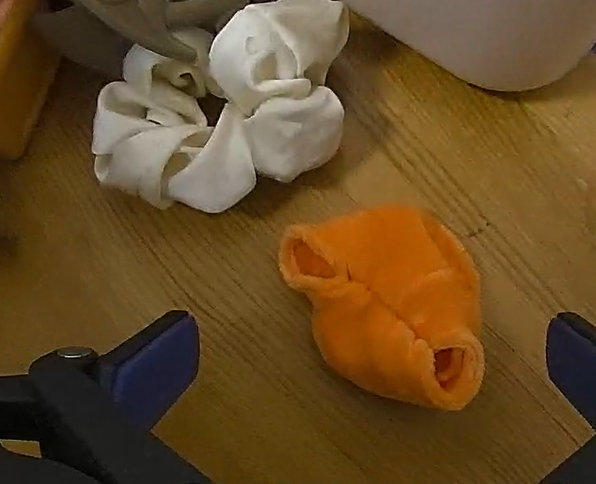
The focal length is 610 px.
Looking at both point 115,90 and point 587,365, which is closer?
point 587,365

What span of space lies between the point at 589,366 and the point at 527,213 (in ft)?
0.275

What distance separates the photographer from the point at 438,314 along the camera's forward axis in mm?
157

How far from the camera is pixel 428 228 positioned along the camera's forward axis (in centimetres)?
16.8

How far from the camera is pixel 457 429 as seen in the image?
0.550ft

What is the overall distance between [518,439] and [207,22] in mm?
153

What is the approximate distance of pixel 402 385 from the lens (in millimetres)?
155

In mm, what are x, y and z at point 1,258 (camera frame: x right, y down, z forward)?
(-97, 8, 184)

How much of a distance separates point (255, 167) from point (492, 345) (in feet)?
0.279

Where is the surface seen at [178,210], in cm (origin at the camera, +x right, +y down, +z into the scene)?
(-3.6, -0.9, 18.3)

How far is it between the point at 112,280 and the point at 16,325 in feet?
0.120

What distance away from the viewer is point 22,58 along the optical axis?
17.2 cm

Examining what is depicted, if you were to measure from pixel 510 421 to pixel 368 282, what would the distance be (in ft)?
0.199

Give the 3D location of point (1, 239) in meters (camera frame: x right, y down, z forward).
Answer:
(-0.098, 0.002, 0.186)

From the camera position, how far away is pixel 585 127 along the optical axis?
0.601 feet

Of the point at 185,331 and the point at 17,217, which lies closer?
the point at 185,331

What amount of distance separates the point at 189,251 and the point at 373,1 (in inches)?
3.65

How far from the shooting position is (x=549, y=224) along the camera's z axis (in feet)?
0.576

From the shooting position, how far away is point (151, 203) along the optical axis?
171 millimetres

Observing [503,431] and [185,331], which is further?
[503,431]

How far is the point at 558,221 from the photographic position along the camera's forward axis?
17.6 cm
